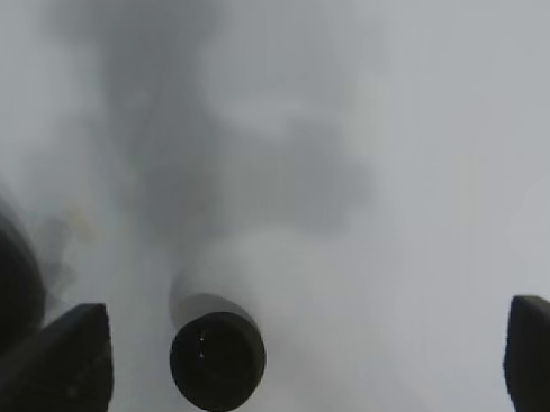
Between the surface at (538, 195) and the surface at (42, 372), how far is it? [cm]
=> 26 centimetres
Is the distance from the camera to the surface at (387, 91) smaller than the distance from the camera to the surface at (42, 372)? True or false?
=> false
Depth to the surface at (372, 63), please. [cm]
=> 31 centimetres
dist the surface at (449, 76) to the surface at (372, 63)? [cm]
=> 4 centimetres
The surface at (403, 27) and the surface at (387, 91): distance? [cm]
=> 4 centimetres
